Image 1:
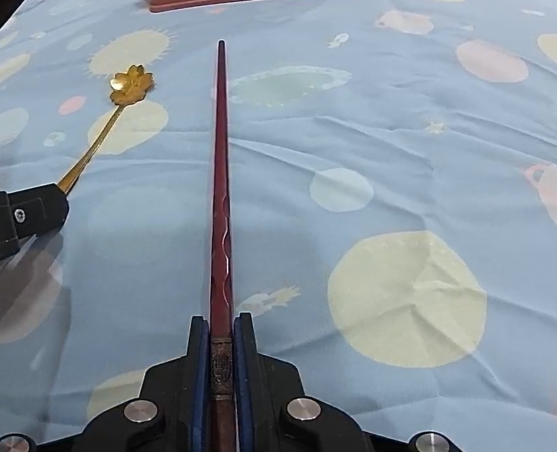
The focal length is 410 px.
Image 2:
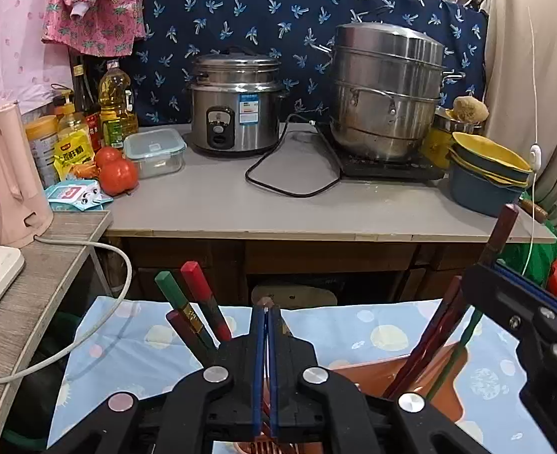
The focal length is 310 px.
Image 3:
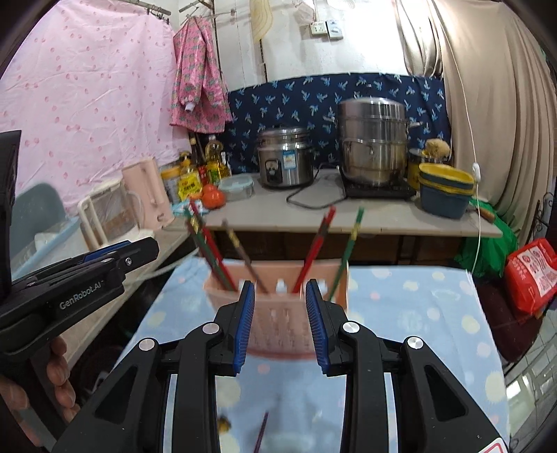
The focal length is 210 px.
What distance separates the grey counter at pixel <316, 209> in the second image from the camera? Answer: 59.6 cm
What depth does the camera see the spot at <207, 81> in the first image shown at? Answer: 22.3 cm
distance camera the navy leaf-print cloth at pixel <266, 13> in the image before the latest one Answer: 79.0 cm
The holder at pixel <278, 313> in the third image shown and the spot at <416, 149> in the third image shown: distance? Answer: 96.6 cm
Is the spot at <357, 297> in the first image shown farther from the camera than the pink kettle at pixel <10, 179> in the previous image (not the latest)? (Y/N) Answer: N
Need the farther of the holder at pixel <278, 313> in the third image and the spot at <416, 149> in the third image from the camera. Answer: The spot at <416, 149> in the third image
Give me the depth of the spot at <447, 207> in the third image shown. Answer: 54.3 cm
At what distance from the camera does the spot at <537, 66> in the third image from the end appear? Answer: 20.7 cm
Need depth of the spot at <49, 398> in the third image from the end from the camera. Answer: 11.6 cm
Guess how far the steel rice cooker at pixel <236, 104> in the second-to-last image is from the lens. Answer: 68.9 cm
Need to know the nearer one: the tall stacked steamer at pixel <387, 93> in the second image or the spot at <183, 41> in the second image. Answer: The tall stacked steamer at pixel <387, 93> in the second image
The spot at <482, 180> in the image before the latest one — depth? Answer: 58.1 cm
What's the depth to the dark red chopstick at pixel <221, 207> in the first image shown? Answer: 15.6 cm
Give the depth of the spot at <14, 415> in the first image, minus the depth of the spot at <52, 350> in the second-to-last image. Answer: -33.4 cm
